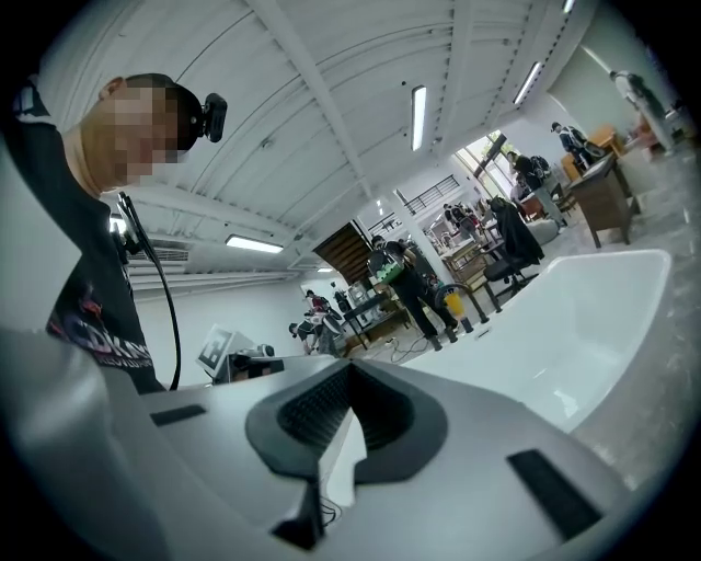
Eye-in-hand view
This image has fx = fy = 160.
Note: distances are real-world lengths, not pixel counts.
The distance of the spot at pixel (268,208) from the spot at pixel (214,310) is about 1.98m.
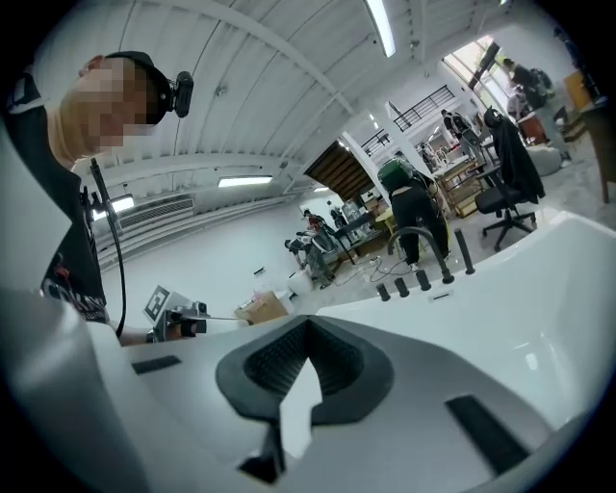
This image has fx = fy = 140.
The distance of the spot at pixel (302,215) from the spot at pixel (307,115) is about 3.12m.
